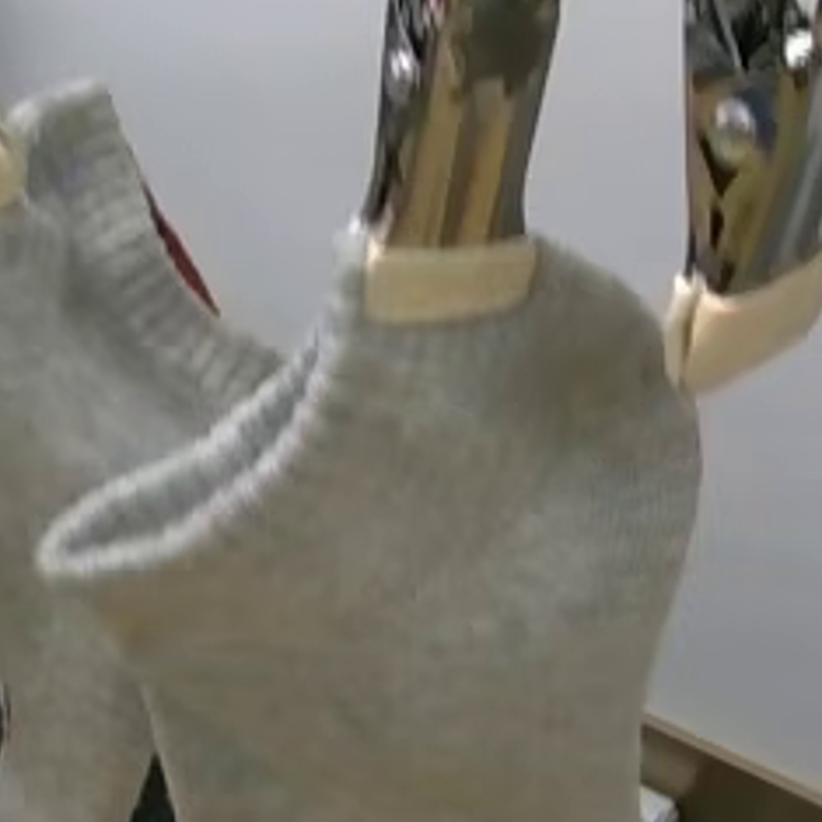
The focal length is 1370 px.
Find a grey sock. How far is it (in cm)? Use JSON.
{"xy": [386, 603], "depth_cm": 18.3}
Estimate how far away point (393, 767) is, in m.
0.201
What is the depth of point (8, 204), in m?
0.217
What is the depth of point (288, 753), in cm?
20.1
